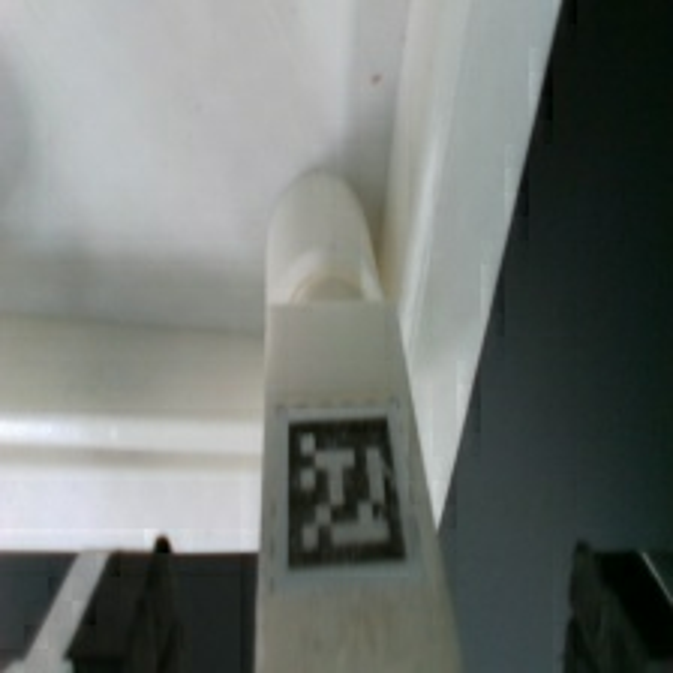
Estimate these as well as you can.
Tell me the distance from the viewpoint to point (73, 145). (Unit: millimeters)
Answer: 134mm or so.
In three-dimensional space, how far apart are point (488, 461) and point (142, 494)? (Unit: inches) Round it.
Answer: Somewhere around 5in.
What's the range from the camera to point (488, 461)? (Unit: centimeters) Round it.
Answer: 20cm from the camera.
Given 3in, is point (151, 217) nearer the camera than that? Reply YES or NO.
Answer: NO
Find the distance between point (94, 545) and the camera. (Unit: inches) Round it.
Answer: It's roughly 6in from the lens.
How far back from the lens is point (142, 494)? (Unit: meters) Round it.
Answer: Close to 0.14m.
